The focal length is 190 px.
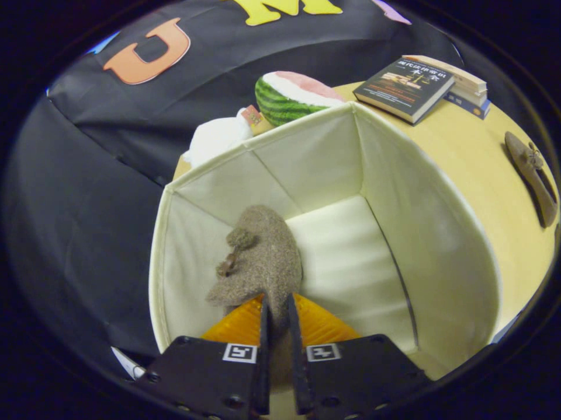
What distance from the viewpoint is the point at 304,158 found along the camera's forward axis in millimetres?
169

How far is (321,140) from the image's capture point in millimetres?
150

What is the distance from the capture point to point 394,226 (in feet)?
0.514

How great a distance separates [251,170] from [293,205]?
0.089 metres

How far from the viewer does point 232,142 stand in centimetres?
30.7

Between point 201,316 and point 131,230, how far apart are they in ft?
2.370

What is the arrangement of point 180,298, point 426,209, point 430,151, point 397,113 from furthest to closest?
point 397,113 > point 430,151 > point 180,298 > point 426,209

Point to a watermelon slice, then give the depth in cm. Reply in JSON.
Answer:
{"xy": [293, 96], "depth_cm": 25.3}

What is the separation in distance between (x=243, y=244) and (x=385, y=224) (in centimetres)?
15.3

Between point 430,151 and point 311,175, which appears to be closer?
point 311,175

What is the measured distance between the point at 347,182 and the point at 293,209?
0.083m

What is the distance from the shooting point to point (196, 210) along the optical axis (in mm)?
192

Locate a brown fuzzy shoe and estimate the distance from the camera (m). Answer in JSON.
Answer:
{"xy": [261, 256], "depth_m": 0.150}

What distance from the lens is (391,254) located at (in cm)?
18.8

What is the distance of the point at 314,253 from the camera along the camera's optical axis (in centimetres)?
23.5

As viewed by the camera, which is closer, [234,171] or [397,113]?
[234,171]

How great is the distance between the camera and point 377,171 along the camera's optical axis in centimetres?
15.1

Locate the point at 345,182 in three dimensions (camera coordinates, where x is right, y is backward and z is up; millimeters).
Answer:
(78, -214, 37)

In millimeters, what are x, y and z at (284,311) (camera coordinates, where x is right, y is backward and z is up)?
(2, -112, -81)

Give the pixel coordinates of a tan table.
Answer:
[477, 169]

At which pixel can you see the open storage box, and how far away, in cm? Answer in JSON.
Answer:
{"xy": [430, 233], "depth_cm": 8.5}
